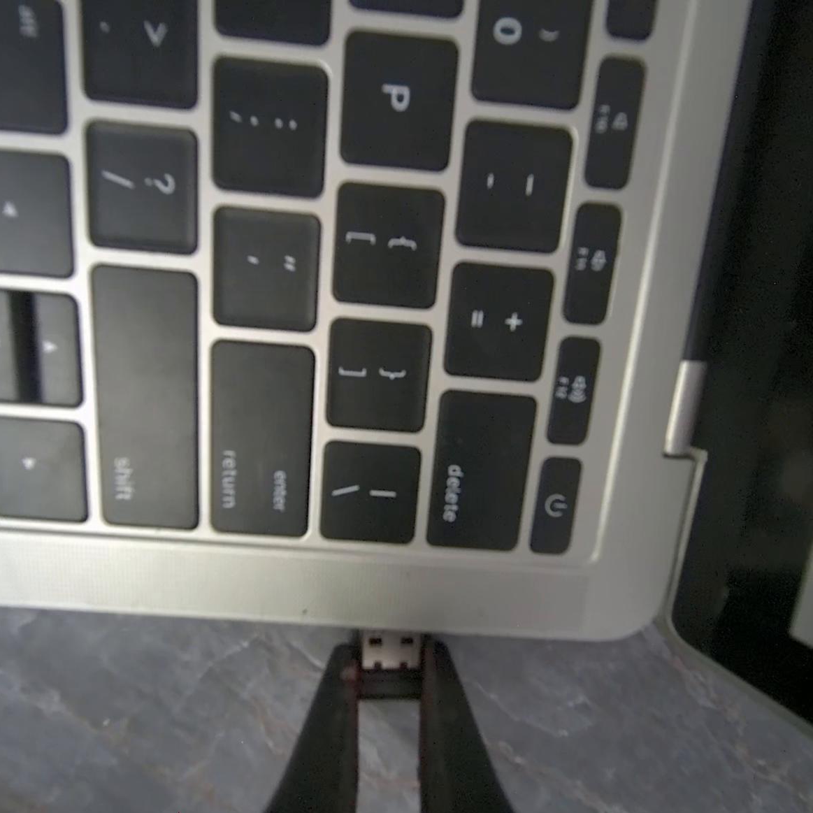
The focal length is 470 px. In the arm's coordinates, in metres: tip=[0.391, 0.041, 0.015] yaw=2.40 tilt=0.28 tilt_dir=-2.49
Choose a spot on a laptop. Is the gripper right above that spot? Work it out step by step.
Laptop: pixel (346, 312)
Going straight down, the gripper lands at: (383, 676)
Error right in the image ~ -0.007 m
Error up in the image ~ 0.067 m
Image right, in the arm's axes = (cos(yaw), sin(yaw)) = (cos(2.40), sin(2.40)) = (-0.737, 0.675)
Image up, in the arm's axes = (-sin(yaw), cos(yaw)) = (-0.675, -0.737)
Move = error right * image right + error up * image up = -0.007 * (-0.737, 0.675) + 0.067 * (-0.675, -0.737) = (-0.040, -0.054) m
Target = tip + move = (0.391, 0.041) + (-0.040, -0.054) = (0.351, -0.013) m
Distance to move = sqrt((-0.040)**2 + (-0.054)**2) = 0.067 m
Lined up (within 0.02 m)? 0.067 >= 0.02, so no
